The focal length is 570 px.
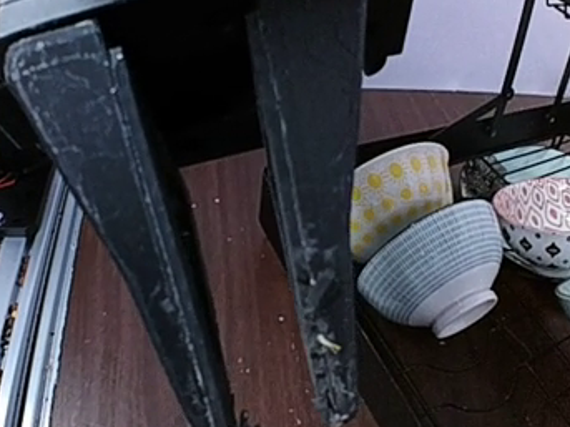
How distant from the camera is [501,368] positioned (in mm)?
391

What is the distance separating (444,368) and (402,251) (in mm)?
105

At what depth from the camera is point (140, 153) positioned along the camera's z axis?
0.294 feet

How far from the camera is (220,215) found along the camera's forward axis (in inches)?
19.76

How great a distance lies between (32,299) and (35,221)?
0.080 m

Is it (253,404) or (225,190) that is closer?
(253,404)

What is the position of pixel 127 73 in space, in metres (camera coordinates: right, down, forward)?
(-0.026, -0.023, 0.089)

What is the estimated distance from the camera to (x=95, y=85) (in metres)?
0.087

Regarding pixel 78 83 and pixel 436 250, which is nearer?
pixel 78 83

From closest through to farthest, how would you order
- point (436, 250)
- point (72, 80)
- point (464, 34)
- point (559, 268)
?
point (72, 80) < point (436, 250) < point (559, 268) < point (464, 34)

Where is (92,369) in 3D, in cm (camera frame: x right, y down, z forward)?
(-13.5, 11.1, 37.4)

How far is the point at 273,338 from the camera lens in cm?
40.9

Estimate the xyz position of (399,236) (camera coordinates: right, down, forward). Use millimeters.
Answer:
(72, 15, 351)

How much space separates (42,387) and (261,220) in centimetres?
23.3

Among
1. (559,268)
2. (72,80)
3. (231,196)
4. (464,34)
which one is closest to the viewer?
(72,80)

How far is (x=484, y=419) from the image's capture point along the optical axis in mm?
360

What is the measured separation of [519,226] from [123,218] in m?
0.378

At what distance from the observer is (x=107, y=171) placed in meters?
0.089

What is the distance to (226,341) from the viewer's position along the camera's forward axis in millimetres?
405

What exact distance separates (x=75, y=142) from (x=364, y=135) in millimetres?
542

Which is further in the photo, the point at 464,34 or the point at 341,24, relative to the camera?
the point at 464,34

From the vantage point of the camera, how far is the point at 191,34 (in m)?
0.098

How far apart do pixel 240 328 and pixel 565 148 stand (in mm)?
427
